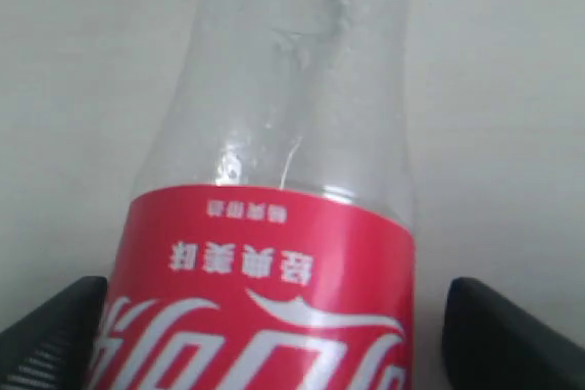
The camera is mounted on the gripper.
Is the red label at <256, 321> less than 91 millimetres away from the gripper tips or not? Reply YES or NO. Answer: YES
